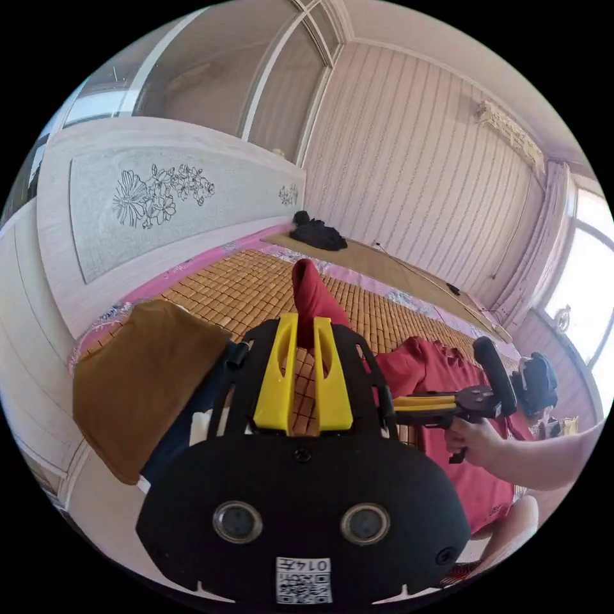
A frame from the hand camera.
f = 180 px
<question>I need to know: is the spot at pixel (152, 348) nearer the camera than the spot at pixel (391, 376) is?</question>
<answer>yep</answer>
<question>For this image, determine the depth of the spot at pixel (389, 174). (Unit: centimetres) Number only.</question>
<answer>119.2</answer>
<question>Taking 10 centimetres as the threshold, is the spot at pixel (366, 431) beyond it from the camera?</question>
<answer>nope</answer>
<question>Need depth of the spot at pixel (327, 275) from the camera. (Unit: centimetres) Number only.</question>
<answer>77.0</answer>
<question>Does the spot at pixel (446, 183) lie beyond 200 centimetres of the camera?</question>
<answer>nope</answer>
<question>Q: distance between the spot at pixel (212, 252) and the spot at pixel (152, 348)? (Unit: centimetres) Number only.</question>
<answer>54.7</answer>
